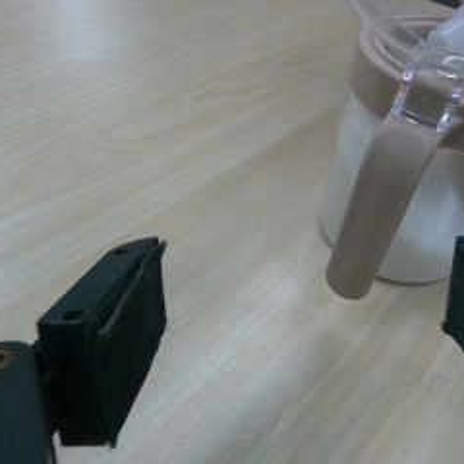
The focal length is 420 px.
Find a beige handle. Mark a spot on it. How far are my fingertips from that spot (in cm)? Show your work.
Where the fingertips would meet: pixel (310, 260), depth ≈ 11.4 cm
Beige handle: pixel (403, 144), depth ≈ 12.1 cm
Ahead = object depth - fingertip depth = 12.1 - 11.4 = 0.7 cm
Right of the fingertips ≈ 2.8 cm
Down from the fingertips ≈ -3.3 cm
Straight-line distance = sqrt(ahead^2 + right^2 + down^2) = sqrt(0.7^2 + 2.8^2 + (-3.3)^2) = 4.4 cm
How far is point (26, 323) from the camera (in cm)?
16.4
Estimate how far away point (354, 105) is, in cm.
16.1
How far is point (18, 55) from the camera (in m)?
0.304
